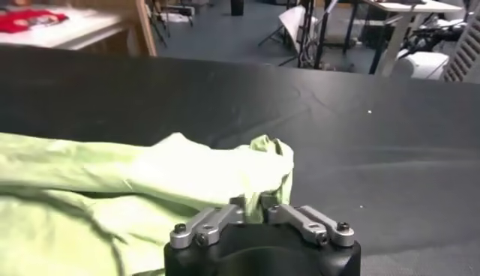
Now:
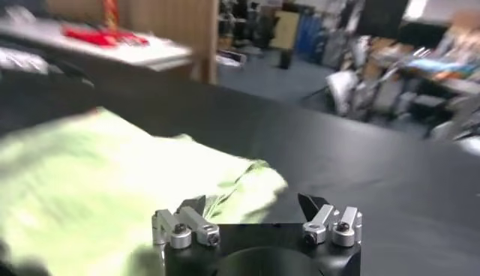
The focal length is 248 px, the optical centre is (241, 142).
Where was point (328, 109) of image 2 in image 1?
[284, 50]
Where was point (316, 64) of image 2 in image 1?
[268, 4]
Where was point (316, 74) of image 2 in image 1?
[270, 15]
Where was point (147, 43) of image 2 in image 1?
[66, 18]
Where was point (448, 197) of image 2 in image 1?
[337, 120]
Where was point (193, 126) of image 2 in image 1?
[114, 103]
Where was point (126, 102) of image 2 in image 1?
[45, 92]
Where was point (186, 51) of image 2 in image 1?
[113, 19]
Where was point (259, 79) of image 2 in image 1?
[212, 32]
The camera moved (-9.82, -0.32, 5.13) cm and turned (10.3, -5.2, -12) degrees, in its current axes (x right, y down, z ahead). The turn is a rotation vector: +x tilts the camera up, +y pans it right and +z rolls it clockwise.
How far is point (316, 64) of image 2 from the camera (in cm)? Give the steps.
Same point in image 1: (268, 4)
Lens distortion: small
Corrected for the turn = (268, 4) rotated by (-10.3, 5.2, 12) degrees = (310, 66)
Disparity in x = 310 − 316 = -6 px, too small to triangulate
Depth by eye ≈ 601.6 cm
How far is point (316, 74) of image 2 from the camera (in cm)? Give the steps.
Same point in image 1: (270, 15)
Lens distortion: small
Corrected for the turn = (270, 15) rotated by (-10.3, 5.2, 12) degrees = (310, 75)
Disparity in x = 310 − 316 = -6 px, too small to triangulate
Depth by eye ≈ 507.3 cm
